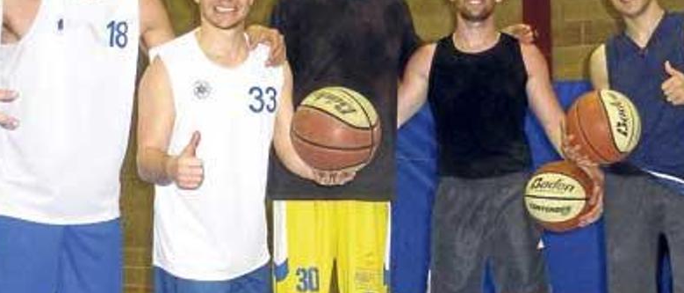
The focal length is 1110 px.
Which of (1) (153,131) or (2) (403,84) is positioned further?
(2) (403,84)

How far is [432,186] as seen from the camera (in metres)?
9.48

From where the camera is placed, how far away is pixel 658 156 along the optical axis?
4.52 m

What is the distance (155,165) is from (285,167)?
852 millimetres

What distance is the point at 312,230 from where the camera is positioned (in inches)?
188

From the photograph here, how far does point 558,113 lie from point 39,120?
7.32ft

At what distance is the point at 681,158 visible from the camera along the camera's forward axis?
4.50 m

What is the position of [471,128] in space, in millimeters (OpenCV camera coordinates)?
(575, -78, 4895)

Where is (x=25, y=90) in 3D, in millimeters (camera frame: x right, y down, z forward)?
(-1146, -203, 4098)

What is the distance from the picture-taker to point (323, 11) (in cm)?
493

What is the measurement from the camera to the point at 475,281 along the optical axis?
481cm

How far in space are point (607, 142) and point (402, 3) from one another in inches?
48.2

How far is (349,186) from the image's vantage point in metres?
4.79

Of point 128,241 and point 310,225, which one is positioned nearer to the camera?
point 310,225

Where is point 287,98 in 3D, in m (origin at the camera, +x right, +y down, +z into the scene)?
(-0.21, -0.18, 4.29)

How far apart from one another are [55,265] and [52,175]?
1.07 ft

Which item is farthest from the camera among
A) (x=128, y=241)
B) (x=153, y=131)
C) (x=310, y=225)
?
(x=128, y=241)

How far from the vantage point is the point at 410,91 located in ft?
16.6

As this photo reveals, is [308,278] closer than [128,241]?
Yes

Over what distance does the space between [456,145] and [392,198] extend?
1.21 ft

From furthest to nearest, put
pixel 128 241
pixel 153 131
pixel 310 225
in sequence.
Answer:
pixel 128 241 → pixel 310 225 → pixel 153 131

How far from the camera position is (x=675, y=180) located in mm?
4462

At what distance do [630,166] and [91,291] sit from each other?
7.24 feet
